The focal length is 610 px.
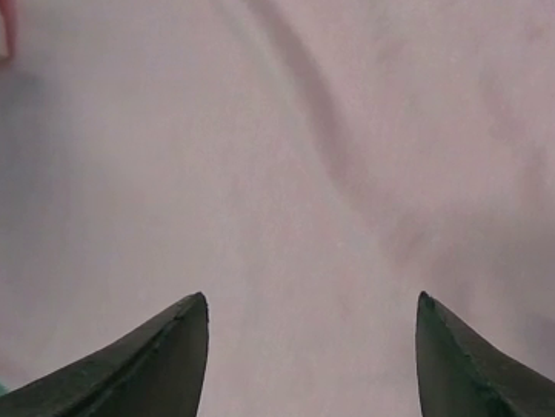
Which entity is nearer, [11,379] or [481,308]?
[481,308]

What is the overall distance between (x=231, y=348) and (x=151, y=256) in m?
0.059

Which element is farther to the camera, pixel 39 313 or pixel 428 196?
pixel 39 313

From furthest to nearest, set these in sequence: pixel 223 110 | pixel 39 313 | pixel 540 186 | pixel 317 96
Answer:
pixel 39 313
pixel 223 110
pixel 317 96
pixel 540 186

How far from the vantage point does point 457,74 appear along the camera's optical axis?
192mm

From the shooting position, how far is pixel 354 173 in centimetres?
21.5

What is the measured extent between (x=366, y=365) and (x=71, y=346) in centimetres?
17.0

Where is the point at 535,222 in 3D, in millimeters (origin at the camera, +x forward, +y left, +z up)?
(178, -79, -4)

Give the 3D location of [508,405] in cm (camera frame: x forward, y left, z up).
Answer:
(7.8, -3.1, -2.6)

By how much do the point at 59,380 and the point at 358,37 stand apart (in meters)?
0.160

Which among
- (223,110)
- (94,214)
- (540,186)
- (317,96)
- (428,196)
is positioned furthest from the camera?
(94,214)

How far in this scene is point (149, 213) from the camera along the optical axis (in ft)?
0.911

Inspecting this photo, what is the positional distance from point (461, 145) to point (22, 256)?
0.249 metres

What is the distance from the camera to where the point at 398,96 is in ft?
0.671

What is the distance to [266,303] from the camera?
239 millimetres

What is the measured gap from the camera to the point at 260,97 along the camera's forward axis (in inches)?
9.42

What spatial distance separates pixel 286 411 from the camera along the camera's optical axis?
23.4 centimetres

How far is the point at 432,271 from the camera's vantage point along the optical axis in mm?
198

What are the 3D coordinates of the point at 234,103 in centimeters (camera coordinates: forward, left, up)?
(24.7, 1.7, 4.2)

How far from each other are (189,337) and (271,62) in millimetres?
133

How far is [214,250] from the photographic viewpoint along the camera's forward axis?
255 mm

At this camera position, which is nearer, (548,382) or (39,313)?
(548,382)

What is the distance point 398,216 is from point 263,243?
0.195 ft
